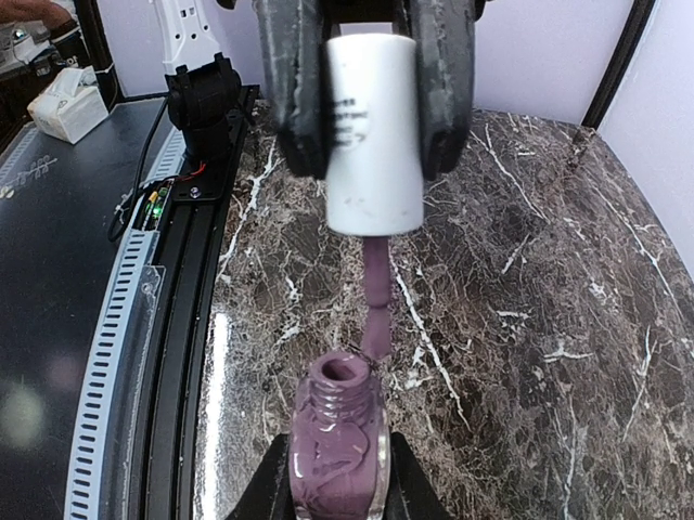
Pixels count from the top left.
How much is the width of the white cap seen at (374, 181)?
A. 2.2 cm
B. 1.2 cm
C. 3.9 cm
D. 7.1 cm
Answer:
B
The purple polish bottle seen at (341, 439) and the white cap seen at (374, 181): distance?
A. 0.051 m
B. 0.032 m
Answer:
A
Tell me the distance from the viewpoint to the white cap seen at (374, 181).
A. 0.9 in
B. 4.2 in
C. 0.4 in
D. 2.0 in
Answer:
D
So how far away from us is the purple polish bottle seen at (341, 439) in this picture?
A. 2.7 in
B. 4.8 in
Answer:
A
